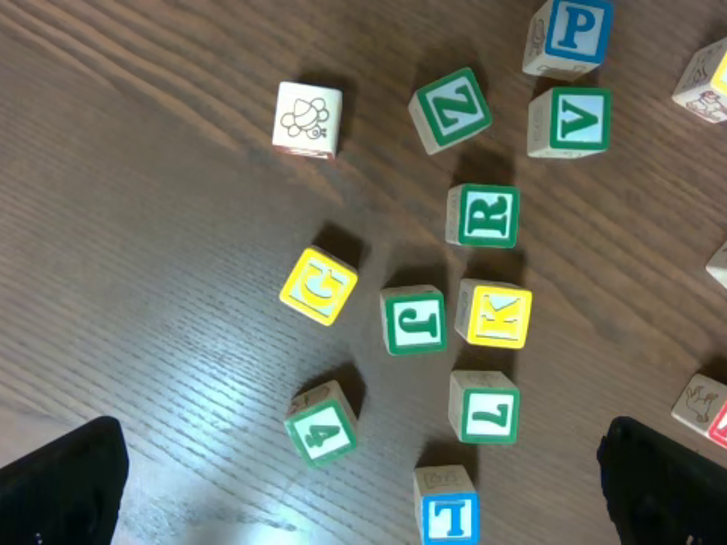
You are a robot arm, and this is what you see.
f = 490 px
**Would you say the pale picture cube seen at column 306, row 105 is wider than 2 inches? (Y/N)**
N

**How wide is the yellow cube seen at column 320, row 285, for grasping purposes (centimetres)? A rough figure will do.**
3 centimetres

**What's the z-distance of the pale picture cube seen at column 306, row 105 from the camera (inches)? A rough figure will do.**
9 inches

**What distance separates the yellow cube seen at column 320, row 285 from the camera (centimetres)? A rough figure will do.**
25 centimetres

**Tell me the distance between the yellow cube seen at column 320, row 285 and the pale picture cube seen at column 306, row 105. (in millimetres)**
87 millimetres

